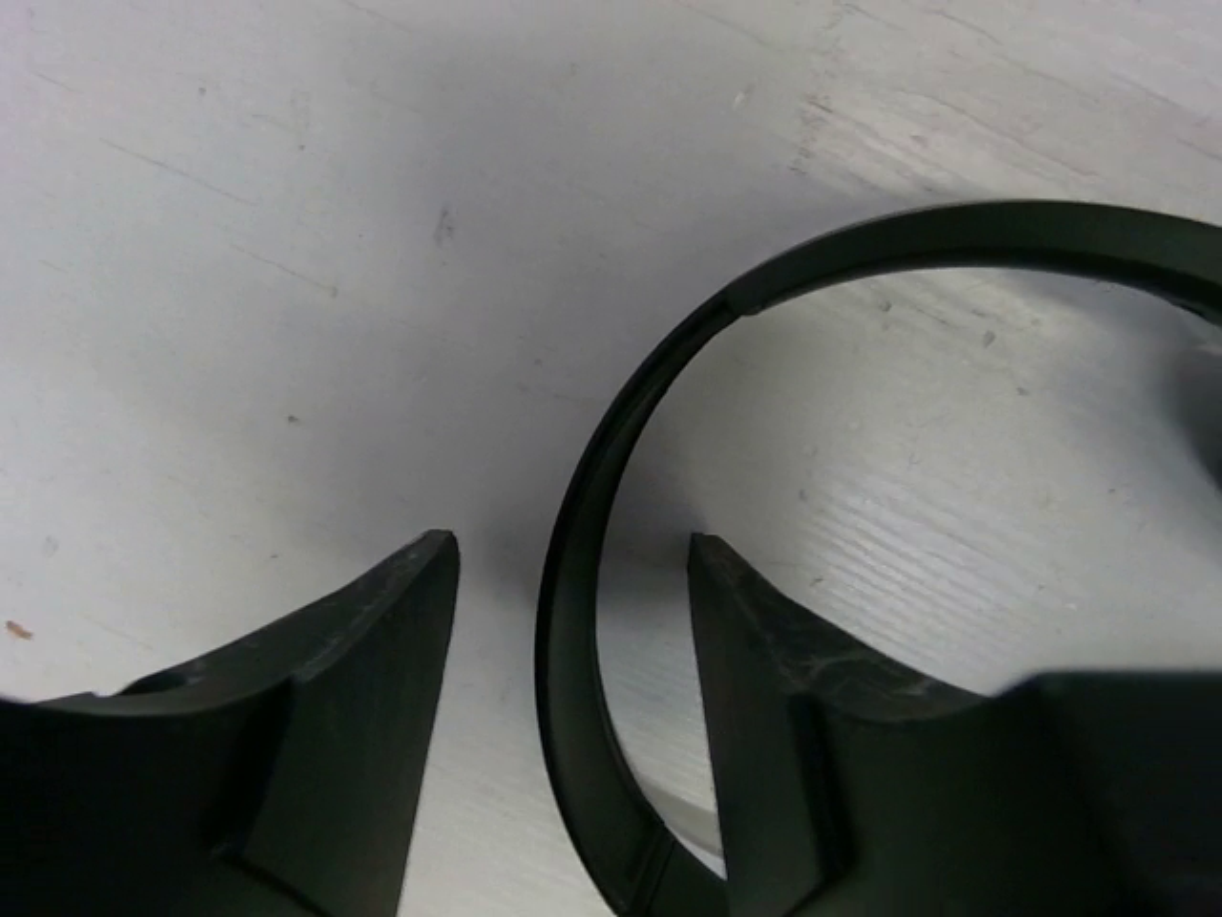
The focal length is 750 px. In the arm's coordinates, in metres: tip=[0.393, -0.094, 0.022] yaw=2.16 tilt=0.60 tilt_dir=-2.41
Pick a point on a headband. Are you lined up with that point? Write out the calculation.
Headband: pixel (569, 633)
Going straight down, the gripper lands at: (570, 548)
Gap right in the image ≈ 0.000 m
Gap up in the image ≈ -0.020 m
Image right, in the arm's axes = (cos(yaw), sin(yaw)) = (cos(2.16), sin(2.16)) = (-0.556, 0.831)
Image up, in the arm's axes = (-sin(yaw), cos(yaw)) = (-0.831, -0.556)
Move = gap right * image right + gap up * image up = 0.000 * (-0.556, 0.831) + (-0.020) * (-0.831, -0.556) = (0.017, 0.011) m
Target = tip + move = (0.393, -0.094) + (0.017, 0.011) = (0.410, -0.083) m
Length of the move = sqrt(0.017^2 + 0.011^2) = 0.02025 m
Lined up (within 0.02 m)? 0.02025 >= 0.02, so no
